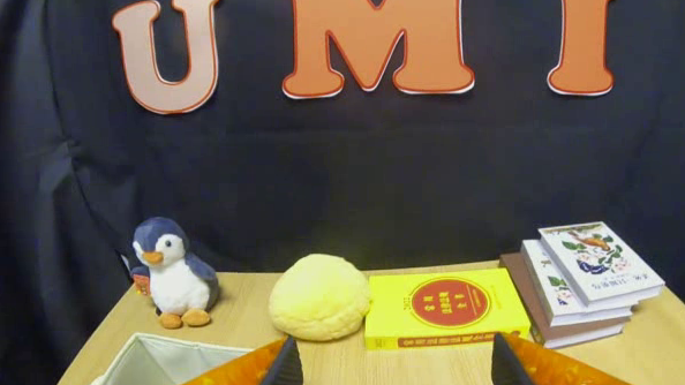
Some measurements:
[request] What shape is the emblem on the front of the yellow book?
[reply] The emblem is an oval.
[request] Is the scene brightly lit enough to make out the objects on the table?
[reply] Yes, it's well lit.
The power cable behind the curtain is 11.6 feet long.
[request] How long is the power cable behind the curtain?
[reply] The power cable is 11.6 feet long.
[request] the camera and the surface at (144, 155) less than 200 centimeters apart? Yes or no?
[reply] Yes.
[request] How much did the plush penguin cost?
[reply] Can't tell from the photo.
